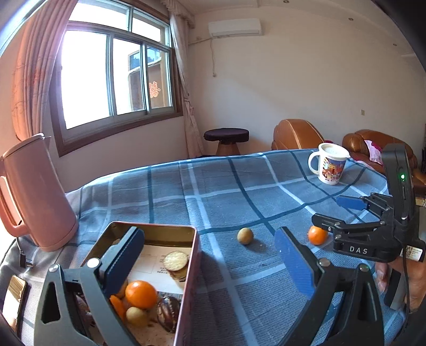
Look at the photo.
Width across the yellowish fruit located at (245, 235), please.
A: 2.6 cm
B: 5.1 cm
A
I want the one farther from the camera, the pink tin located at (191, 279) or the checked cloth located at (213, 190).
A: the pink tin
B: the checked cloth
B
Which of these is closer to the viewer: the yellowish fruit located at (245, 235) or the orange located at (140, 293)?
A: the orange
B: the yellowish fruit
A
